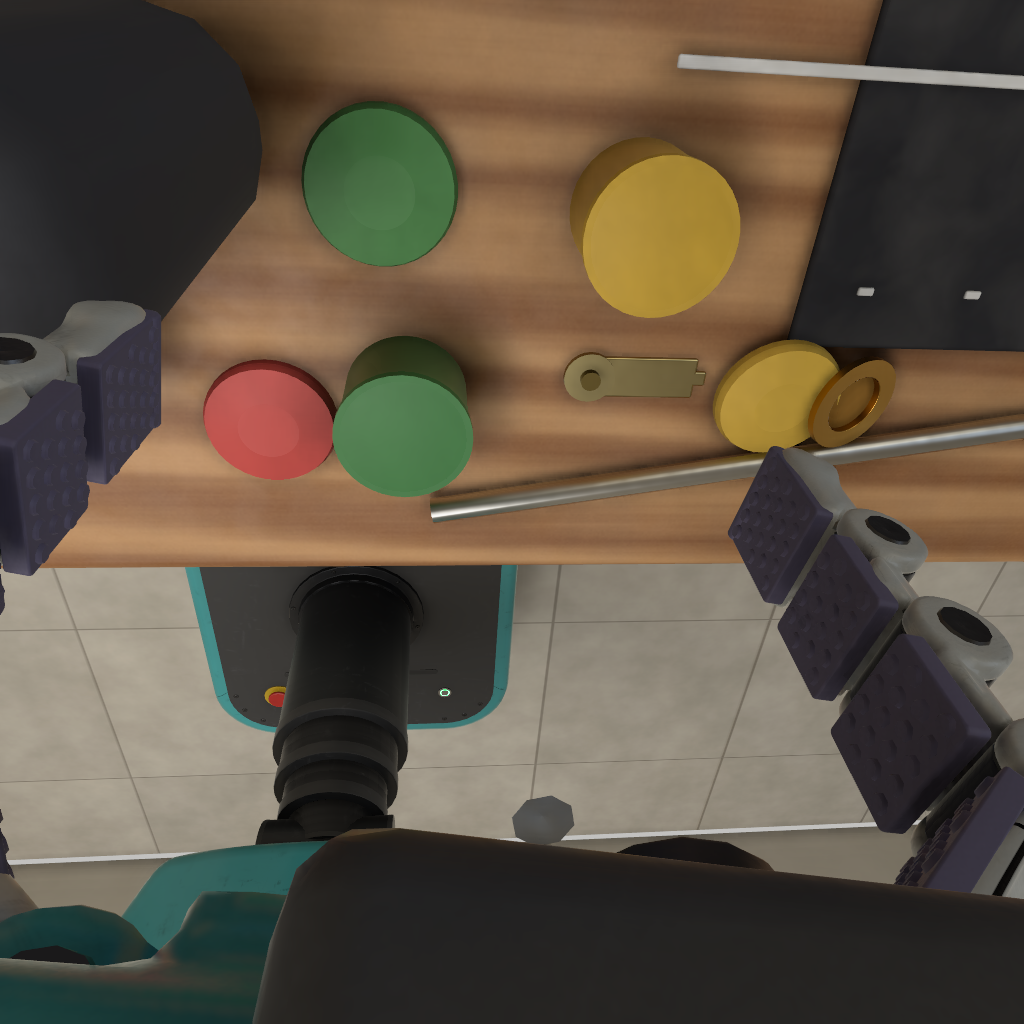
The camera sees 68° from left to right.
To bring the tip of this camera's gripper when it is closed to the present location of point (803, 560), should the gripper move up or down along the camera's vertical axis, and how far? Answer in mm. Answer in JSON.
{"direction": "down", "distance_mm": 25}

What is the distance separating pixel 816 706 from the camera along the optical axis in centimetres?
173.3

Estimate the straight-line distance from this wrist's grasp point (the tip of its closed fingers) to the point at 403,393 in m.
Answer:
0.189

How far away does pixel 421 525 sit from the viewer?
1.422 ft

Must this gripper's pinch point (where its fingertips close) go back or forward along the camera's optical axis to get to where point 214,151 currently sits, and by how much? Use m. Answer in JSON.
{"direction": "forward", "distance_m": 0.074}

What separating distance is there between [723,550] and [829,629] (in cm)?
34.8

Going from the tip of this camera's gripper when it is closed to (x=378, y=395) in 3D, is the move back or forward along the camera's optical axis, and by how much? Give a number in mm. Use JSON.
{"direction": "forward", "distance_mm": 181}

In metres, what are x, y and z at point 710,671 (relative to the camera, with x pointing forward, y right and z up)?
(1.634, 0.427, -0.343)

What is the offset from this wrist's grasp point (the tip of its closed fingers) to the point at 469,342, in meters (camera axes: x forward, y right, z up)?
(0.223, -0.013, 0.067)

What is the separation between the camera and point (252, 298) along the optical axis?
1.151 feet

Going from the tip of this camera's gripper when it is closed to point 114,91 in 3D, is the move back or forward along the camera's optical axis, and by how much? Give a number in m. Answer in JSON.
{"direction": "forward", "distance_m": 0.025}

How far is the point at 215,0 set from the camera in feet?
0.935

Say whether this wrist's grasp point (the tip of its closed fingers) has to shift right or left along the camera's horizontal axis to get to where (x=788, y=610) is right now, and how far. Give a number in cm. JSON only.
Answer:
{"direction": "right", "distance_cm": 5.7}

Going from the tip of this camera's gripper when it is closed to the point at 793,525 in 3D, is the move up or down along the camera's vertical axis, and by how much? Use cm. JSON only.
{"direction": "down", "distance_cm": 1.8}

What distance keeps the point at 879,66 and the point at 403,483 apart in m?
0.266

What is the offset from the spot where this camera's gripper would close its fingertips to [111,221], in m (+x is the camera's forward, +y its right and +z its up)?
(0.005, -0.073, 0.043)

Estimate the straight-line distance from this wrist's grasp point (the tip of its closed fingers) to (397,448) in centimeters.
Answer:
20.2

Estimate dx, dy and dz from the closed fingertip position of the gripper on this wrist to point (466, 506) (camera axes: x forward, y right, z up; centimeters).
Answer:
(26.4, -1.7, -1.3)

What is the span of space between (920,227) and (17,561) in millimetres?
381

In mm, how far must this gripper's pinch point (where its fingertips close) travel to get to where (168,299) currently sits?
99
